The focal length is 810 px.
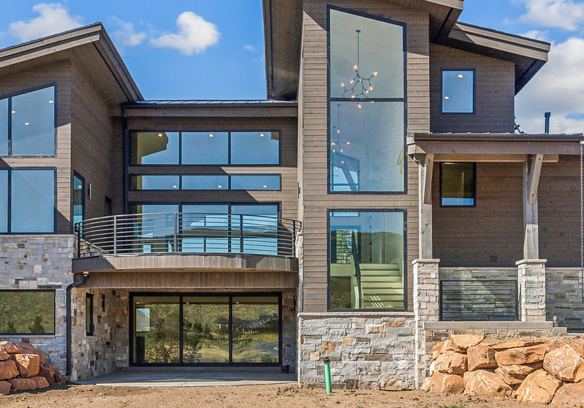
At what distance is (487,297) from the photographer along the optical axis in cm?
1697

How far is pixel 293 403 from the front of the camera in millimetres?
14187

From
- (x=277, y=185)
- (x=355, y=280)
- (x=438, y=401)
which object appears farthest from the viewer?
(x=277, y=185)

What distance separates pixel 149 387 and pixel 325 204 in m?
5.22

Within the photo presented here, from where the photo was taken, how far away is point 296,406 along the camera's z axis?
13.8m

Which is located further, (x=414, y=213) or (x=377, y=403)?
(x=414, y=213)

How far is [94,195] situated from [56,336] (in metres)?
3.61

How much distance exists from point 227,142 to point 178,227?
3859 millimetres

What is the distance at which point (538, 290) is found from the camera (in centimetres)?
1558

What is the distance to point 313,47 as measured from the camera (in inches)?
666

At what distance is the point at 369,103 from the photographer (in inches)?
662

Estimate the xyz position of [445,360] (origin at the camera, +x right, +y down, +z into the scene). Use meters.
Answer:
(2.82, 2.85, 14.84)

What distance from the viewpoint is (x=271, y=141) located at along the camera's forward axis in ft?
70.5

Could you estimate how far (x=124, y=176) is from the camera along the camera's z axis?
21.6m

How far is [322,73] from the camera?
55.2 ft

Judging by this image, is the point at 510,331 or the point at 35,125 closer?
the point at 510,331

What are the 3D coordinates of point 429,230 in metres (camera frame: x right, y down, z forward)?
(2.75, 0.53, 16.16)

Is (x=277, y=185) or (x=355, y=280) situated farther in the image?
(x=277, y=185)

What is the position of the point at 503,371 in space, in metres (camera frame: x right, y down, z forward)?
(3.55, 2.81, 13.67)

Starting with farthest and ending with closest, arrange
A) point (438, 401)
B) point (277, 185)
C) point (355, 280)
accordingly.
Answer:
1. point (277, 185)
2. point (355, 280)
3. point (438, 401)

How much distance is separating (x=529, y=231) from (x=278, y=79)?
8757 mm

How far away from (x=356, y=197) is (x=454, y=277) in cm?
277

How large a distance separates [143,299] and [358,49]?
29.7 feet
